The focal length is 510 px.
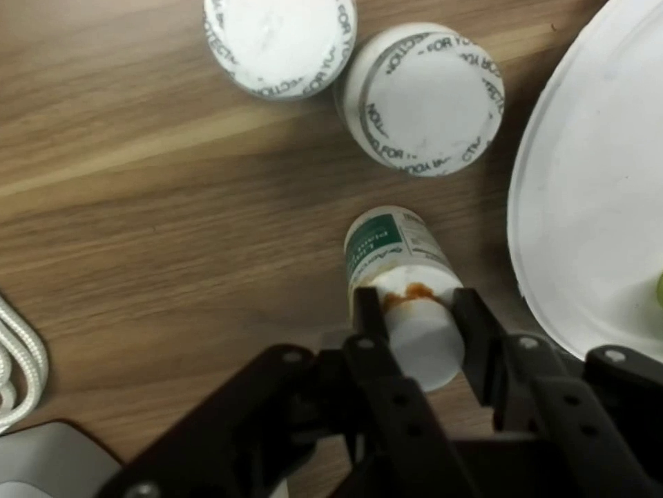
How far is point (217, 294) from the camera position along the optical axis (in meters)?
0.25

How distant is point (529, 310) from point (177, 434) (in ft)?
0.72

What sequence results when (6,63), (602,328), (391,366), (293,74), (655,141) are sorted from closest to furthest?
(391,366) → (293,74) → (6,63) → (655,141) → (602,328)

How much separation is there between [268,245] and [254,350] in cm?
5.9

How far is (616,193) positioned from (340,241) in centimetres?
13.4

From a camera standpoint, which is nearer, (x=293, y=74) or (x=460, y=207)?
(x=293, y=74)

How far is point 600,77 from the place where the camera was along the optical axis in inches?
8.58

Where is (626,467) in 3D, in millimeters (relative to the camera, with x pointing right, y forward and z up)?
(45, 78, -33)

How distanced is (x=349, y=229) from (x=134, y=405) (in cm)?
15.1

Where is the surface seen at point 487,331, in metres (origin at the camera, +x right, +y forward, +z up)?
(0.043, 0.138, -0.023)

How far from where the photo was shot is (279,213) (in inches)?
9.34

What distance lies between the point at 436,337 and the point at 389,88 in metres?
0.07

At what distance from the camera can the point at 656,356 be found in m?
0.27

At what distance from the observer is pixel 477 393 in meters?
0.14

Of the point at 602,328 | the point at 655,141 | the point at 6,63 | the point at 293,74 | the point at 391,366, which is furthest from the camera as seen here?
the point at 602,328

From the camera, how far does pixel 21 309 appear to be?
246 mm

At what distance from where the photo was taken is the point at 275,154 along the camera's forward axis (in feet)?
0.74

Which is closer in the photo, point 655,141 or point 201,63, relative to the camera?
point 201,63

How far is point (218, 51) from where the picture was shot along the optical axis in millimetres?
133

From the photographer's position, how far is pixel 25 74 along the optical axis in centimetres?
20.8

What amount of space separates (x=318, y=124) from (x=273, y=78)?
0.290 ft

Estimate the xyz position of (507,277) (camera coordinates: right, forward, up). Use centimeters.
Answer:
(9.0, 25.8, -1.4)
